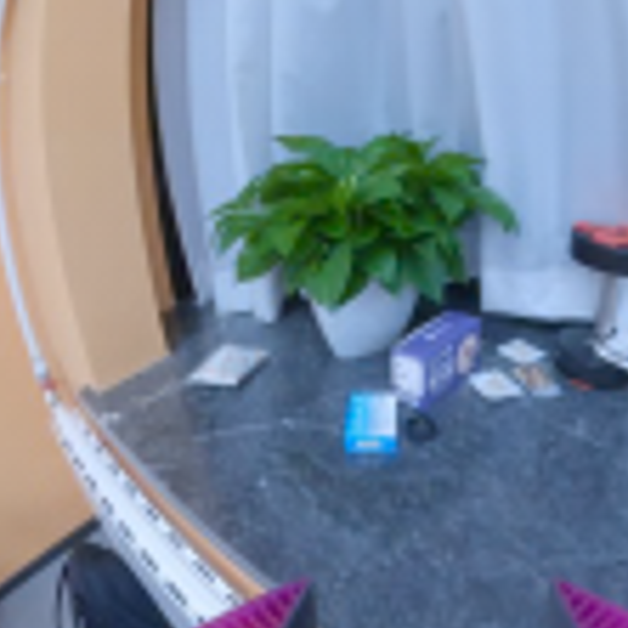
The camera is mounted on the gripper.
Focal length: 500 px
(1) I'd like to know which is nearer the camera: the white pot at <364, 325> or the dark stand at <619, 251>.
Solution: dark stand
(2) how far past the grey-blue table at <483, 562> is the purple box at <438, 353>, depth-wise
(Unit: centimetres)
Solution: 26.7
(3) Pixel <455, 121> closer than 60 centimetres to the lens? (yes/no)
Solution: no
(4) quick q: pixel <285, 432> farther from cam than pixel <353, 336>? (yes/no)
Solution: no
